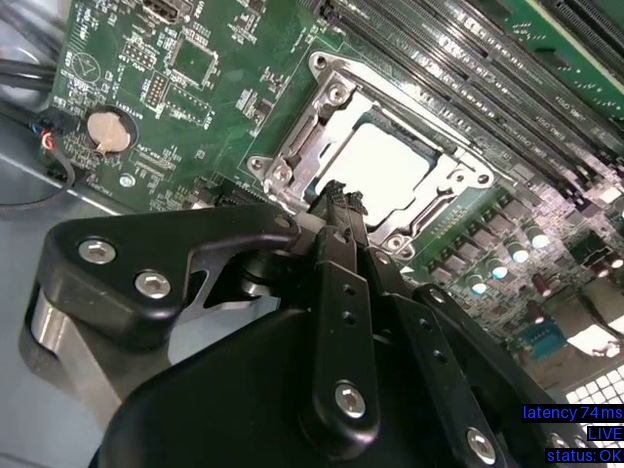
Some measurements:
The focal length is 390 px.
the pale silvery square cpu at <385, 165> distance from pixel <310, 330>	0.114 meters
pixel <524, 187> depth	0.186 meters
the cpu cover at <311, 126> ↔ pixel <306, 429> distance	0.134 meters
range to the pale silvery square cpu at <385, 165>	0.175 meters
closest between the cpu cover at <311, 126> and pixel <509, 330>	The cpu cover at <311, 126>
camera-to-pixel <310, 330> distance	0.079 meters
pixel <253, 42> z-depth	0.157 meters
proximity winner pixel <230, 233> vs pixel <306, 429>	Pixel <306, 429>
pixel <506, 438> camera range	0.085 meters
